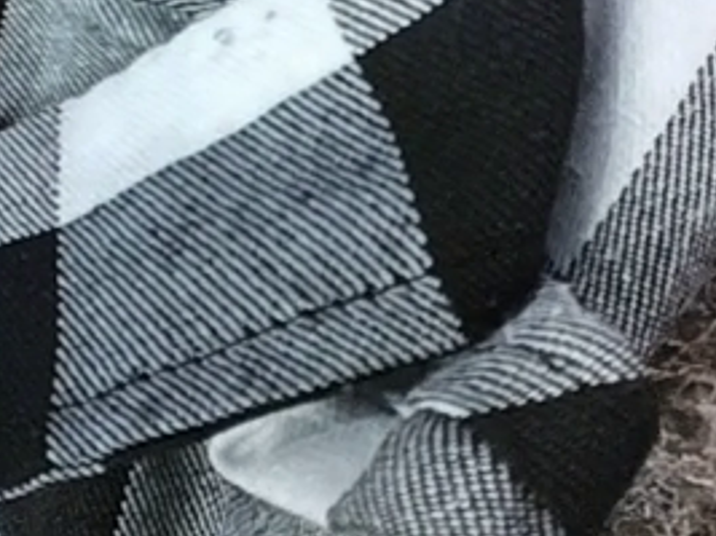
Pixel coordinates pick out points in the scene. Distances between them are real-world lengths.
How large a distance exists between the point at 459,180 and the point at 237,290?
2.3 centimetres

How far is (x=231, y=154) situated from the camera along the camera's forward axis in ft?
0.294

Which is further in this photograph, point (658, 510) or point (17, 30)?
point (658, 510)

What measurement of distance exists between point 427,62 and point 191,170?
2.6cm

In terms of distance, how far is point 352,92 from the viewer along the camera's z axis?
3.40 inches

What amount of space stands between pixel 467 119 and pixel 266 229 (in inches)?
0.84

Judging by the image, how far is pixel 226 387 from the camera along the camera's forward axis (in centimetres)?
8.3

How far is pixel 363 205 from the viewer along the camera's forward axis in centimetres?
8.4

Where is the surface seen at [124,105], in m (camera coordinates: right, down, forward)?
(-0.025, -0.018, 0.097)

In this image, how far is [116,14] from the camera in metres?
0.111

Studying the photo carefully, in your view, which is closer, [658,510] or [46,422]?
[46,422]

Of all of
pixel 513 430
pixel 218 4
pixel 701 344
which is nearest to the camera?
pixel 513 430

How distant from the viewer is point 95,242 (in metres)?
0.092

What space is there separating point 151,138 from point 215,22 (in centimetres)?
1.4

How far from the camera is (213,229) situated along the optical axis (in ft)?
0.290

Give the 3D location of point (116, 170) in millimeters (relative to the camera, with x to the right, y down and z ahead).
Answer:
(-26, -10, 95)

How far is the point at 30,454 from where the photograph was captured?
3.41 inches

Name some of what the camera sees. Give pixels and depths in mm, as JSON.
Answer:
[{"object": "fabric", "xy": [240, 207], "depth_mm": 88}]
